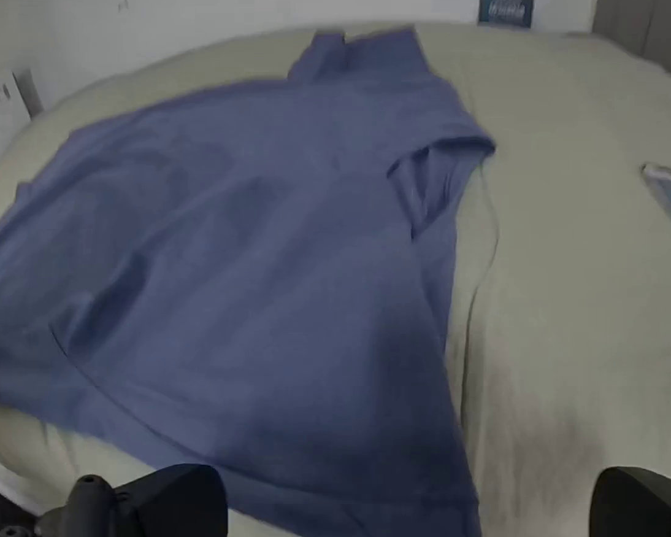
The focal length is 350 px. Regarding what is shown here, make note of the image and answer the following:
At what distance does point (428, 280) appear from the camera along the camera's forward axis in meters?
0.18

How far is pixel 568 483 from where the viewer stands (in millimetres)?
100

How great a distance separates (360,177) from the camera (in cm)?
25.3

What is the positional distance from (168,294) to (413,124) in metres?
0.25

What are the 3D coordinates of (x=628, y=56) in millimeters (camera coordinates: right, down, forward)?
(606, -511, 490)

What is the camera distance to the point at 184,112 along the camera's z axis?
1.403 feet

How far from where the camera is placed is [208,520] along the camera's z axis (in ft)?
0.30

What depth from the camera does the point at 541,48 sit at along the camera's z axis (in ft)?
1.64

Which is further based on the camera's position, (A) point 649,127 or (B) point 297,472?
(A) point 649,127

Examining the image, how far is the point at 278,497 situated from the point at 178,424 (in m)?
0.09

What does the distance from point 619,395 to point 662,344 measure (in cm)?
4.8

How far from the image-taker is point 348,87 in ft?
1.27

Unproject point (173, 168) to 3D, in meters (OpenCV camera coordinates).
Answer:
(-0.158, -0.097, 0.312)

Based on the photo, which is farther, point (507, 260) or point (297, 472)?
point (507, 260)

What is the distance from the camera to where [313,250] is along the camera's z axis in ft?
0.68

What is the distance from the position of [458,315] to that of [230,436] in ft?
0.46

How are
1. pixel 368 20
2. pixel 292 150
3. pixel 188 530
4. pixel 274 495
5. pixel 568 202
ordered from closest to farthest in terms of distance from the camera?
pixel 188 530 < pixel 274 495 < pixel 568 202 < pixel 292 150 < pixel 368 20

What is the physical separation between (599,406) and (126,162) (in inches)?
18.66

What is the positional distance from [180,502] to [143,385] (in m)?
0.13

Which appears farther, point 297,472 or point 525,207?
point 525,207

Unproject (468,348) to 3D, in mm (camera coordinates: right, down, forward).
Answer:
(61, 37, 149)

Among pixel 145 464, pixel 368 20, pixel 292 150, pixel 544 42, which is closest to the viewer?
pixel 145 464

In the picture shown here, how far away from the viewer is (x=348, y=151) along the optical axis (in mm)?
281
